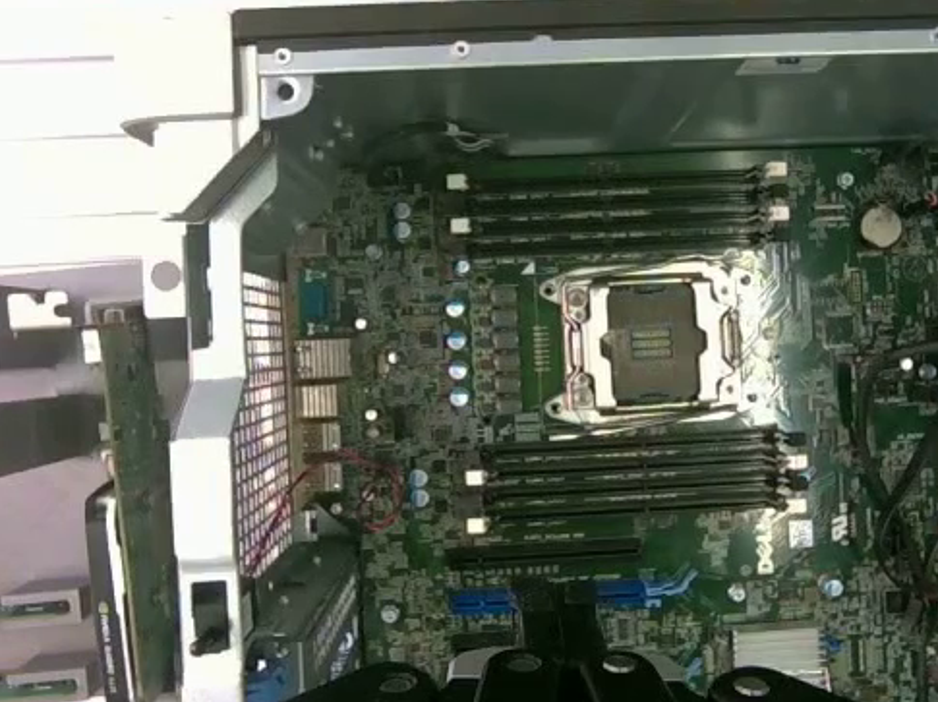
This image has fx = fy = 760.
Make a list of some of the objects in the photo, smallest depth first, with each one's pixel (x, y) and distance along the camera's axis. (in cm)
1. black cable bundle: [376, 157], 34.2 cm
2. silver CPU socket: [650, 343], 36.0 cm

